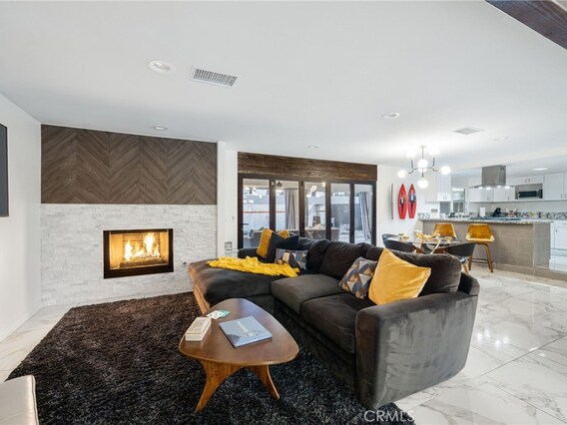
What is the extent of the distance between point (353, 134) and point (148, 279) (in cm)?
389

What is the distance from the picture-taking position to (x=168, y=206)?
4.27 m

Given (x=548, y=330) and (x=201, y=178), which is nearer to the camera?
(x=548, y=330)

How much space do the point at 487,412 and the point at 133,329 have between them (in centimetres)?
311

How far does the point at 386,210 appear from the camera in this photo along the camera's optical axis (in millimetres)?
7150

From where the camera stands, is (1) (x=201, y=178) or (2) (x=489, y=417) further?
(1) (x=201, y=178)

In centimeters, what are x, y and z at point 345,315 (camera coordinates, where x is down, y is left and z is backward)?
(79, -47, -211)

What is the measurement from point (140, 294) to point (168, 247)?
2.61 ft

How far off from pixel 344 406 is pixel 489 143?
16.2 feet

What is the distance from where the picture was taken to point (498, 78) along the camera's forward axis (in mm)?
2479

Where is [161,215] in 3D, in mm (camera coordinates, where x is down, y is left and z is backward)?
(56, 1936, -4226)

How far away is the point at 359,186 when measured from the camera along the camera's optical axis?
685cm

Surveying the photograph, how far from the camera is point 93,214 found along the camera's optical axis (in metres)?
3.81

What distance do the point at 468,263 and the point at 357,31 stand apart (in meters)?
5.12

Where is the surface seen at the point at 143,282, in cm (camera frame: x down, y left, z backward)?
(108, 216, -410)

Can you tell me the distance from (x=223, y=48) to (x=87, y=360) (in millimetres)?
2773

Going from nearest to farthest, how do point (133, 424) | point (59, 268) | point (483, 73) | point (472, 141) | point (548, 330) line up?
point (133, 424), point (483, 73), point (548, 330), point (59, 268), point (472, 141)

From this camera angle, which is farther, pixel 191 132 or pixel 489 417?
pixel 191 132

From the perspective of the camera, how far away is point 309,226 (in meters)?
6.16

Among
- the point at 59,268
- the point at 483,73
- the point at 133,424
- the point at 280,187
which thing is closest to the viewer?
the point at 133,424

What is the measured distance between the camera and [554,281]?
5.03 meters

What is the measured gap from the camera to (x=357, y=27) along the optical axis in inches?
69.3

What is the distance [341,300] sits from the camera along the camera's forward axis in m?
2.45
